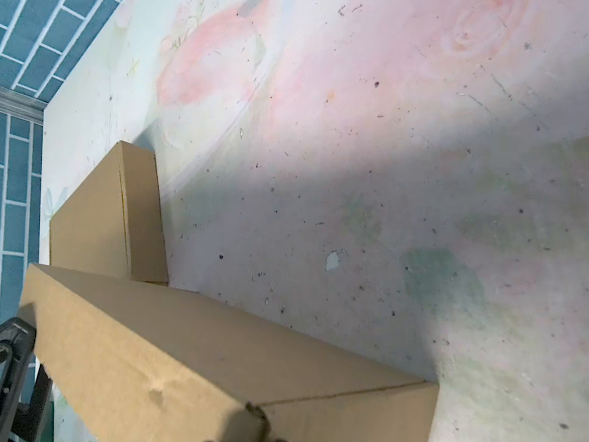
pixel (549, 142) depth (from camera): 19.0 cm
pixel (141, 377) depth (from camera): 11.4 cm
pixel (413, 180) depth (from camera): 22.3 cm
